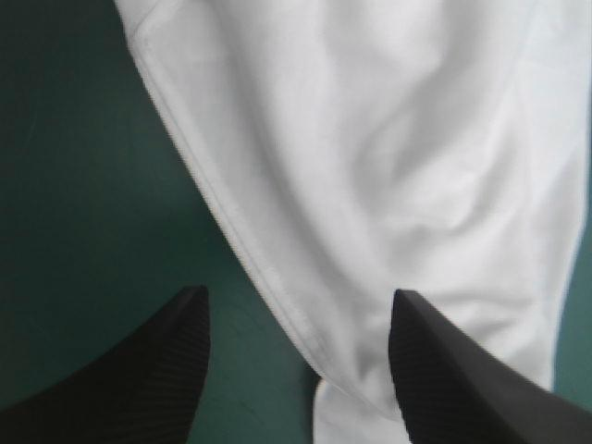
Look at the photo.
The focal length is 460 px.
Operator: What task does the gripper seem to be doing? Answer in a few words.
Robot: Handling or folding cloth
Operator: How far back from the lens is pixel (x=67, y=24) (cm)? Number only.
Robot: 17.1
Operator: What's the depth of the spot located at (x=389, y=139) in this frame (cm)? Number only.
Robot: 18.3
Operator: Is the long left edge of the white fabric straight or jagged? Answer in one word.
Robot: Straight
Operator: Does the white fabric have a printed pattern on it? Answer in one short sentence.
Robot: No, it looks plain white, with only soft folds and shading.
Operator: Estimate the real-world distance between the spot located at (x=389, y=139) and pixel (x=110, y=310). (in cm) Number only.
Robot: 13.3
